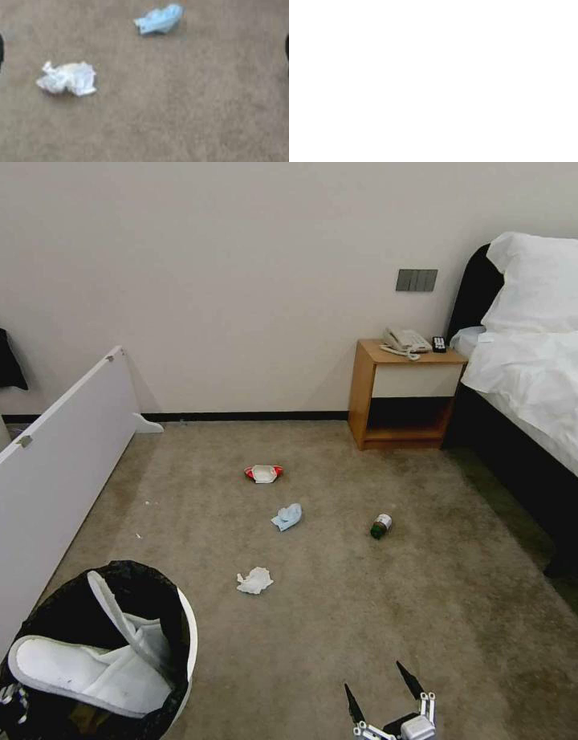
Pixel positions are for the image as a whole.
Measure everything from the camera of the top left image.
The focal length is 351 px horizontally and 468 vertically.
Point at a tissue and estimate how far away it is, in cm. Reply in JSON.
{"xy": [66, 79], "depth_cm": 60.8}
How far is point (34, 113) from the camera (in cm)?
59.1
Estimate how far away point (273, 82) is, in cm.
70.7
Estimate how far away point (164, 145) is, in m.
0.55
